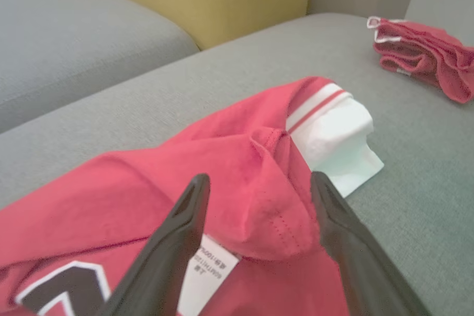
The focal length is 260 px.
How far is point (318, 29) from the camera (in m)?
0.47
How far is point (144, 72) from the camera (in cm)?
50.5
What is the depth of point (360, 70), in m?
0.36
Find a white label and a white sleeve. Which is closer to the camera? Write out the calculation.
White label: pixel (206, 283), depth ≈ 11.7 cm
White sleeve: pixel (337, 136), depth ≈ 19.9 cm
Compare the depths: 11.7 < 19.9
Answer: white label
